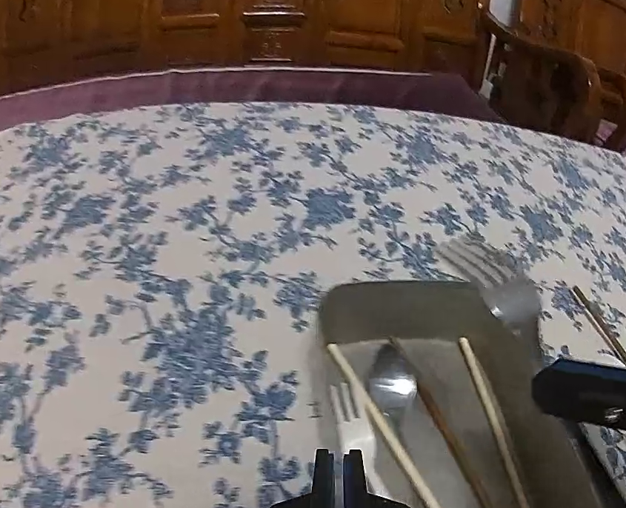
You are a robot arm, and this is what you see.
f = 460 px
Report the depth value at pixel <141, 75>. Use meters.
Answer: 1.074 meters
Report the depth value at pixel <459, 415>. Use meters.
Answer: 0.258 meters
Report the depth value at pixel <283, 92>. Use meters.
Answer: 0.991 meters
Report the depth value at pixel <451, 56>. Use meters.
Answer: 1.201 meters
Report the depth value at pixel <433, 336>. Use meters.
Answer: 0.302 meters
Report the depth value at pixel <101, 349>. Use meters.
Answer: 0.280 meters
